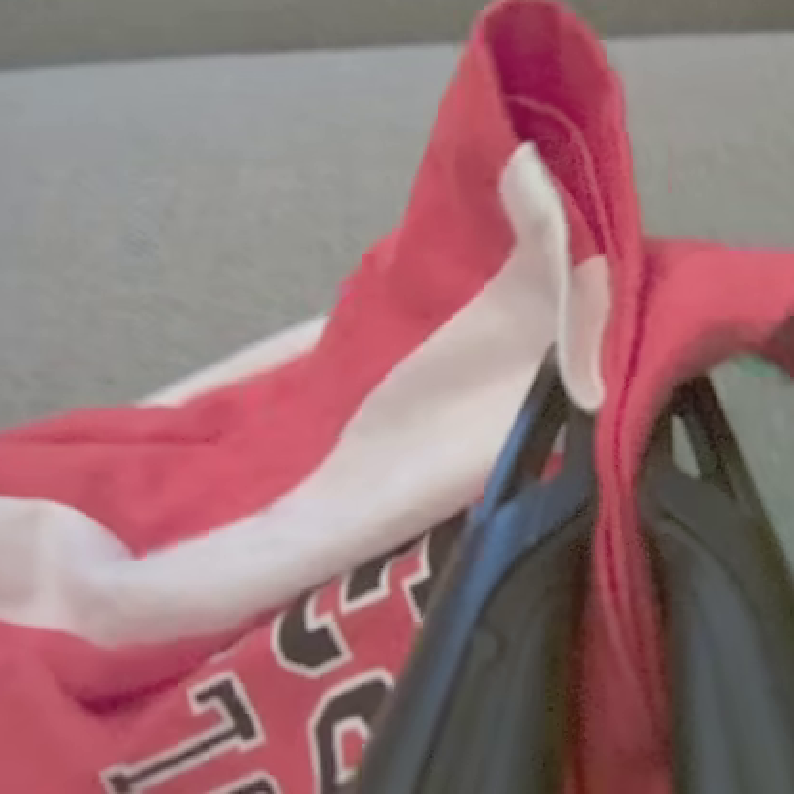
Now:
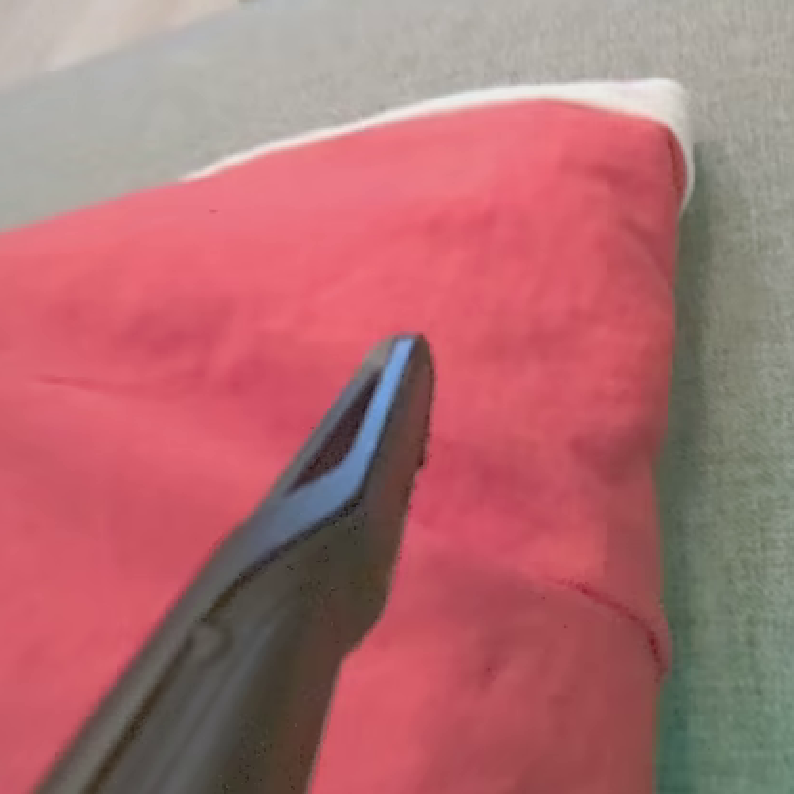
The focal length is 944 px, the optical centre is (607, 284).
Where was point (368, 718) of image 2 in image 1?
out of view
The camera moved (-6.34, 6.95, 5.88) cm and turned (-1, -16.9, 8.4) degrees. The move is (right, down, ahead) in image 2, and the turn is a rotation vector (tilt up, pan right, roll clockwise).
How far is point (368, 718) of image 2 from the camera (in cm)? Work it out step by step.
In image 1: out of view, so can't triangulate
Depth by eye ≈ 10.6 cm
